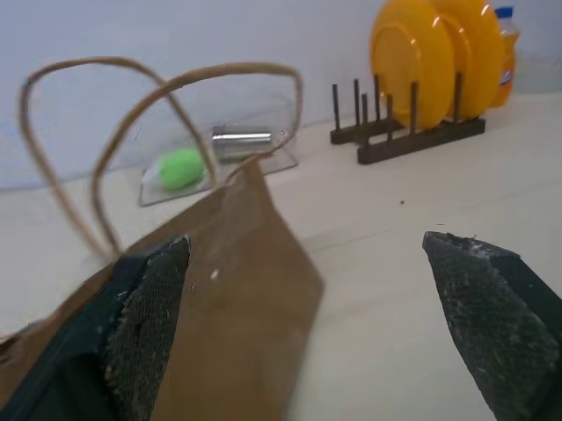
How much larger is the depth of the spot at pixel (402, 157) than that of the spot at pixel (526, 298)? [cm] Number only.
42.8
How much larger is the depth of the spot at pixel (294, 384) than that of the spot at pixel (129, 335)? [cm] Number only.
15.1
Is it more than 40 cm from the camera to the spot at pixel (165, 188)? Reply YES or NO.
YES
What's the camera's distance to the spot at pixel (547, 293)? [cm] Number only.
6.4
